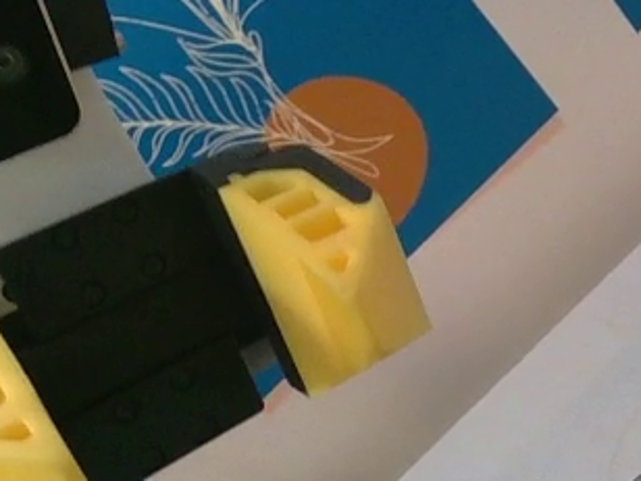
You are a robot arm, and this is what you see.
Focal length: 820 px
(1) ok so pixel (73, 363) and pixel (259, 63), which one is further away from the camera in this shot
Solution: Pixel (259, 63)
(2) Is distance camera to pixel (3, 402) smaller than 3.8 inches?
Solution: No
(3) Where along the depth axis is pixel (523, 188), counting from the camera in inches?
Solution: About 31.3 inches
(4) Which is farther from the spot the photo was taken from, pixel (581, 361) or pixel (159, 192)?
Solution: Pixel (581, 361)
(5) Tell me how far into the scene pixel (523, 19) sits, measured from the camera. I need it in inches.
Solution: About 30.0 inches
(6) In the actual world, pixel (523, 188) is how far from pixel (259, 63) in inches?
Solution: About 11.0 inches
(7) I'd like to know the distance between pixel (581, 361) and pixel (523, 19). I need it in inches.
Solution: About 12.7 inches
